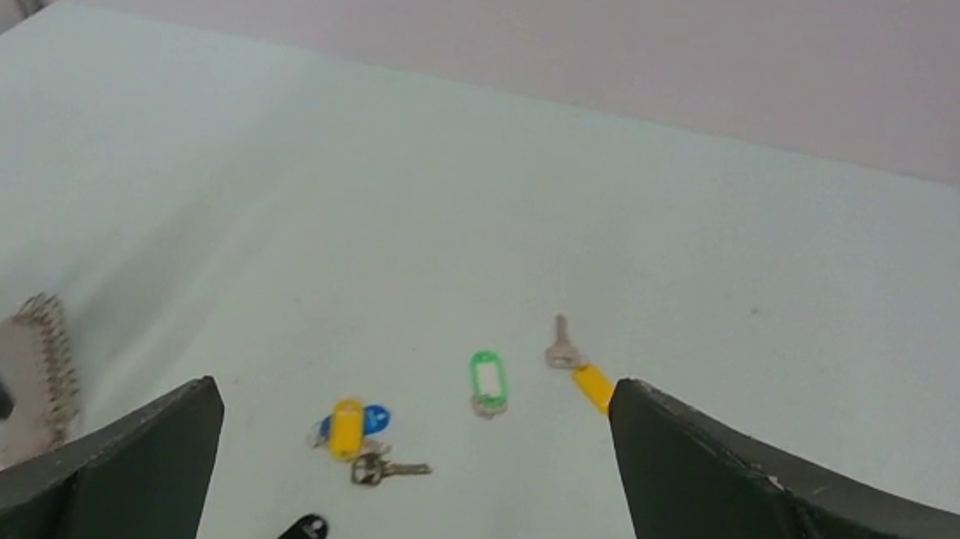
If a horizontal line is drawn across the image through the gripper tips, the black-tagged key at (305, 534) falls below it.
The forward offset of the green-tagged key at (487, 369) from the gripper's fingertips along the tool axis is 205 millimeters.
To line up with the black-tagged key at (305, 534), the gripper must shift left.
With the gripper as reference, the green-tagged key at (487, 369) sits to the right.
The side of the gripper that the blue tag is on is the left.
